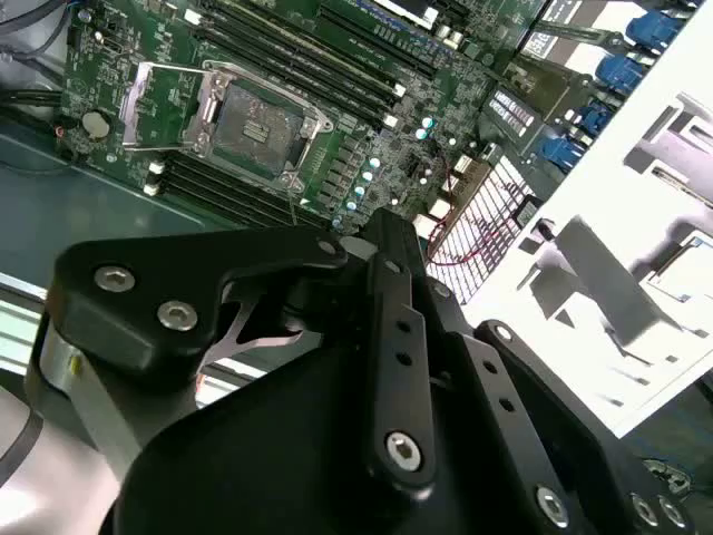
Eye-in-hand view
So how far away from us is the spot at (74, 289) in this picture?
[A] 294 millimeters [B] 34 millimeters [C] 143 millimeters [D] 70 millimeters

D

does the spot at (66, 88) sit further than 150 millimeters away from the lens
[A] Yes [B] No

A

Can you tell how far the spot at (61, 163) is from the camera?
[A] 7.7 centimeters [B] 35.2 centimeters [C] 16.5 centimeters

B

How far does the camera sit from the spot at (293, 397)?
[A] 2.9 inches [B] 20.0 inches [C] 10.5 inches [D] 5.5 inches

A

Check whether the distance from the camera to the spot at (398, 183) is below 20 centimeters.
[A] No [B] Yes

A

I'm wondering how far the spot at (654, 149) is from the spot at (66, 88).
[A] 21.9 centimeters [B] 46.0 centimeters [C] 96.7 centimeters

B

